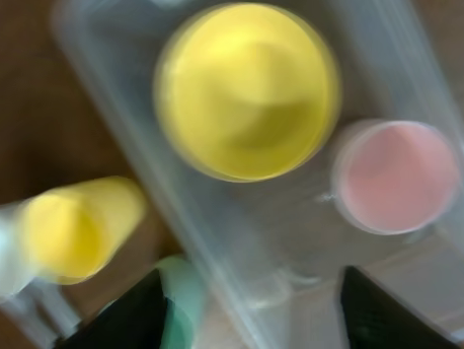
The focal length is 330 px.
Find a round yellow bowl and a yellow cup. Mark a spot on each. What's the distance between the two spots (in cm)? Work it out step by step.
Round yellow bowl: pixel (248, 91), depth: about 27.2 cm
Yellow cup: pixel (79, 220), depth: about 26.1 cm
Difference in the image plane: about 17.1 cm
Depth difference = 27.2 - 26.1 = 1.1 cm
Total distance = sqrt(difference in the image plane^2 + depth difference^2) = sqrt(17.1^2 + 1.1^2) = 17.1 cm
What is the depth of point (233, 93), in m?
0.273
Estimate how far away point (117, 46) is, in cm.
30.4
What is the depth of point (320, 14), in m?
0.279
